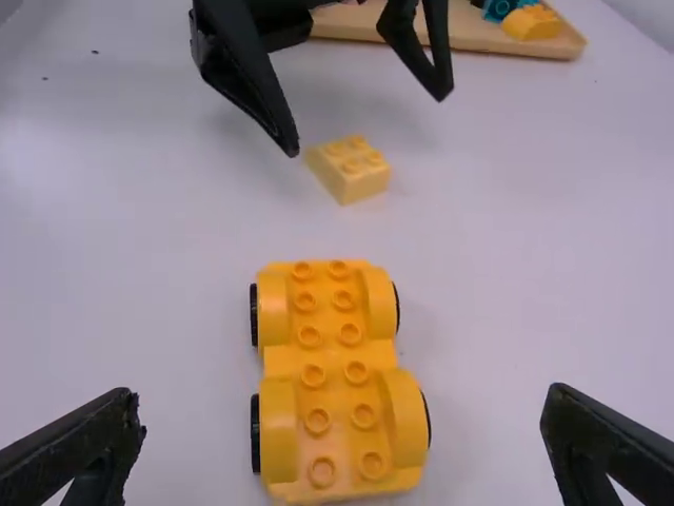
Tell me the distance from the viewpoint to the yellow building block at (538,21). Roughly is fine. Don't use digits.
Sixteen inches.
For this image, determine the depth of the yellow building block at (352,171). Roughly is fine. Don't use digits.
Nine inches.
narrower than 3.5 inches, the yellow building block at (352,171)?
Yep.
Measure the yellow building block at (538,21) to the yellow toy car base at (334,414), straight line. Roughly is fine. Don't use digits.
Eighteen inches.
